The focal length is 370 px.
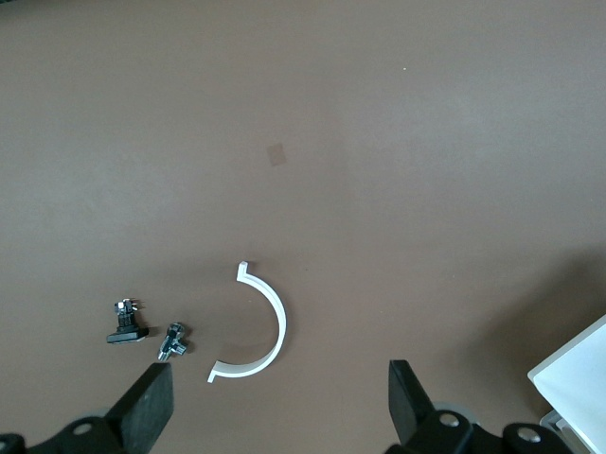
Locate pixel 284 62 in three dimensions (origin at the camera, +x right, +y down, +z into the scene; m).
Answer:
(-0.030, -0.239, 0.518)

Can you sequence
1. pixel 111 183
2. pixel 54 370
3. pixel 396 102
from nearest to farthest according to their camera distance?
pixel 396 102, pixel 111 183, pixel 54 370

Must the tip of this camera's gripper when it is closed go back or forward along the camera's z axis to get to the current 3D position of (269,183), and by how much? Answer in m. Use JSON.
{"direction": "forward", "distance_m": 0.376}

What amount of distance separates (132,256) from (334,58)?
423 millimetres

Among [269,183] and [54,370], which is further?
[54,370]

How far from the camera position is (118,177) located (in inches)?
21.79

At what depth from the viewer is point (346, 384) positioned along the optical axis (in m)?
0.569

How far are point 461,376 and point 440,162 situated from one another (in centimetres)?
32.6

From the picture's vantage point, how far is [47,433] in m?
0.610

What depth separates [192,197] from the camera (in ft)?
1.804

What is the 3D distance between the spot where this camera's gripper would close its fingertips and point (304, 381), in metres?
0.444

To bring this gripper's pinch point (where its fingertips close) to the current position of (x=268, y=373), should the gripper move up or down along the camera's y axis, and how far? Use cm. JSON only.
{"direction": "down", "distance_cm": 16.1}

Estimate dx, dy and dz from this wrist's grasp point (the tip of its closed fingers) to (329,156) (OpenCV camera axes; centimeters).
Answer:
(4.4, -17.0, 36.6)

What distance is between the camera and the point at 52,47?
1.760ft

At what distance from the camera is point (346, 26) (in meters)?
0.507

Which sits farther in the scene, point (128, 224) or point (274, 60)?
point (128, 224)

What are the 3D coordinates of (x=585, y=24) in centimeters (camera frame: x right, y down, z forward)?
(37.3, -27.7, 48.8)

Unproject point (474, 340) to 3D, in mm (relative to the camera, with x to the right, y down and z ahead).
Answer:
(254, 164, 548)

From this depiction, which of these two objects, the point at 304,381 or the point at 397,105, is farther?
the point at 304,381

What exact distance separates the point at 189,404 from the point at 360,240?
380mm

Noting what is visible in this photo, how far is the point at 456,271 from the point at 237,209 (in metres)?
0.337

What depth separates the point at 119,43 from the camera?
0.530m

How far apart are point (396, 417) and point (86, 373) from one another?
24.58 inches

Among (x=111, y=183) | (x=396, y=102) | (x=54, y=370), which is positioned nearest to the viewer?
(x=396, y=102)

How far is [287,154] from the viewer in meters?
0.534

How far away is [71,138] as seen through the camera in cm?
55.1

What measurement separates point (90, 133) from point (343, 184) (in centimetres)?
38.7
